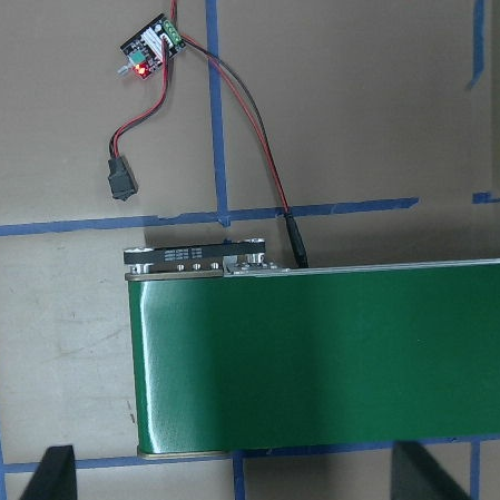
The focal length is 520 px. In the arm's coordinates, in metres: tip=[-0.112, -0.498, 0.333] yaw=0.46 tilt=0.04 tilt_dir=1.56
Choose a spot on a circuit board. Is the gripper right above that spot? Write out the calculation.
Circuit board: pixel (143, 50)
Where the gripper would land: (201, 312)
Offset right in the picture ≈ -0.046 m
Offset up in the picture ≈ 0.231 m
Picture right, in the arm's axes = (cos(yaw), sin(yaw)) = (cos(0.46), sin(0.46)) = (0.896, 0.444)
Picture up, in the arm's axes = (-sin(yaw), cos(yaw)) = (-0.444, 0.896)
Move = offset right · picture right + offset up · picture up = -0.046 · (0.896, 0.444) + 0.231 · (-0.444, 0.896) = (-0.144, 0.187) m
Target = tip + move = (-0.112, -0.498) + (-0.144, 0.187) = (-0.256, -0.311) m
Distance to move = √((-0.144)² + 0.187²) = 0.236 m
Lined up (within 0.02 m)? 0.236 ≥ 0.02, so no
